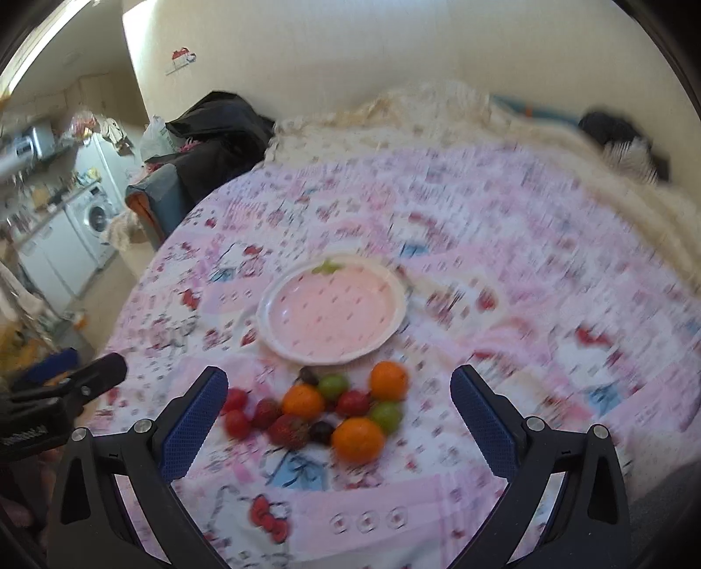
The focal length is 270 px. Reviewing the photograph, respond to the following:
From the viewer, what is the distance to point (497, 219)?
43.2 centimetres

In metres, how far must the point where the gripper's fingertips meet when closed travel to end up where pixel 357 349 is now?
0.19

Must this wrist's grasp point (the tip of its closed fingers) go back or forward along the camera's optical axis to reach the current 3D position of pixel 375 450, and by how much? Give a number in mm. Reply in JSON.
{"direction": "forward", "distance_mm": 66}

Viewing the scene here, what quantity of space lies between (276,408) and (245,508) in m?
0.11

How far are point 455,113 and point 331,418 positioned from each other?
1.48 metres

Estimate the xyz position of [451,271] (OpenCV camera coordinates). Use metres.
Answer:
(0.159, -0.028, 0.360)

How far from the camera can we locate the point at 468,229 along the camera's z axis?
0.43 meters

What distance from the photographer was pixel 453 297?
0.33 m

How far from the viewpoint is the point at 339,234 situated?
0.50 m

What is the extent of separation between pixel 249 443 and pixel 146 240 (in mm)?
876

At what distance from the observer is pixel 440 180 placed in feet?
1.94

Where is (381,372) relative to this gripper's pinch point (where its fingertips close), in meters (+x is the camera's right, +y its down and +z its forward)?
(0.040, 0.043, 0.123)

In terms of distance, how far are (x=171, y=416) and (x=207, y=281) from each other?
40.2 centimetres

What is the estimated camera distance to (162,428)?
0.06 m

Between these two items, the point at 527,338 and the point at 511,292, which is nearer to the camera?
the point at 527,338

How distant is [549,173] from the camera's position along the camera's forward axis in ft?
1.87

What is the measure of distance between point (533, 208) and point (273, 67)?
1.54 meters

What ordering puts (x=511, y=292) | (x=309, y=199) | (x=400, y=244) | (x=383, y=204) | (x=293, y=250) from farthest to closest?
(x=309, y=199) → (x=383, y=204) → (x=293, y=250) → (x=400, y=244) → (x=511, y=292)

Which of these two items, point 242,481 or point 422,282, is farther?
point 422,282

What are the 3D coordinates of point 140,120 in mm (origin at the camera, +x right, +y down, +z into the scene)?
(-2496, -2150, 2170)

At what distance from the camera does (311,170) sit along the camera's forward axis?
2.844ft

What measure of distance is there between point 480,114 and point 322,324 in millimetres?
1356

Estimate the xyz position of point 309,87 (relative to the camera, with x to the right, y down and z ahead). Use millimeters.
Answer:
(-178, -1203, 1255)

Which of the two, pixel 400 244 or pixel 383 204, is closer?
pixel 400 244

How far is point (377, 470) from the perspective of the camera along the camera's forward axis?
0.638 feet

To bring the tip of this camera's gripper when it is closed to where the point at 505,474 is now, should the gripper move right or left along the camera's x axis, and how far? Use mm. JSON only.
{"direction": "right", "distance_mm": 49}

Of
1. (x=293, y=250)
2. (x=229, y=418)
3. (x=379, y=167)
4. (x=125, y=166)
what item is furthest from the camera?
(x=125, y=166)
